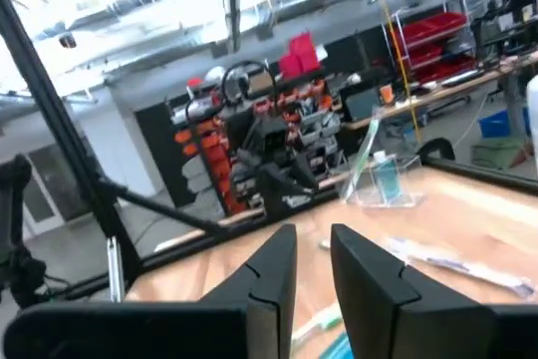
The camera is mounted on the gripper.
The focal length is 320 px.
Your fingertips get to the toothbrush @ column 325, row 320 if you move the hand 3.9 centimetres right, 23.0 centimetres down and 20.1 centimetres forward.
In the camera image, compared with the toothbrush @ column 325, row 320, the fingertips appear higher.
